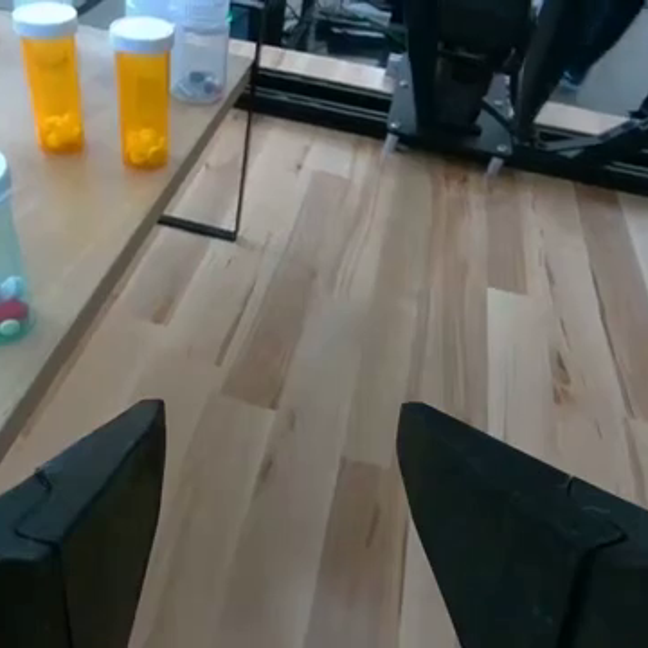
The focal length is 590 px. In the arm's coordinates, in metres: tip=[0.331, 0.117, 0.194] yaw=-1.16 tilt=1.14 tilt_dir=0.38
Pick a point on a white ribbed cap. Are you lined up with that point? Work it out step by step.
White ribbed cap: pixel (141, 35)
Spot straight below the gripper: below the image
Error right in the image ≈ -0.052 m
Error up in the image ≈ 0.189 m
Image right, in the arm's axes = (cos(yaw), sin(yaw)) = (cos(-1.16), sin(-1.16)) = (0.399, -0.917)
Image up, in the arm's axes = (-sin(yaw), cos(yaw)) = (0.917, 0.399)
Move = error right × image right + error up × image up = -0.052 × (0.399, -0.917) + 0.189 × (0.917, 0.399) = (0.153, 0.123) m
New position = tip + move = (0.331, 0.117) + (0.153, 0.123) = (0.484, 0.240) m
Distance to move = √(0.153² + 0.123²) = 0.196 m
Lined up (within 0.02 m)? 0.196 ≥ 0.02, so no
